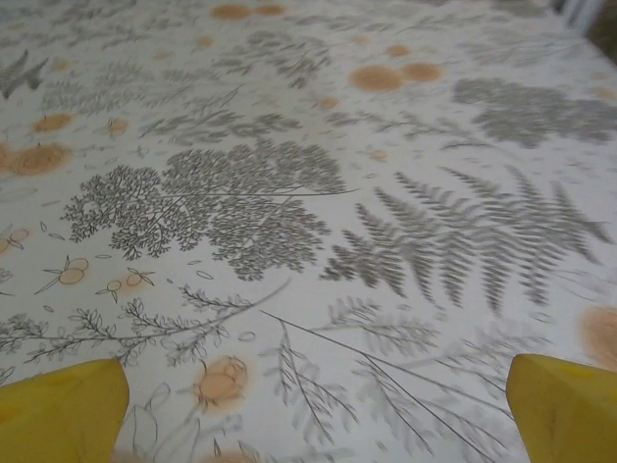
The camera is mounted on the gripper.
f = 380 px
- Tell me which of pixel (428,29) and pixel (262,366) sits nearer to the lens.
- Pixel (262,366)
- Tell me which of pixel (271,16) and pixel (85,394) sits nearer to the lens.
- Pixel (85,394)
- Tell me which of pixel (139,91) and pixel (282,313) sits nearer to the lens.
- Pixel (282,313)
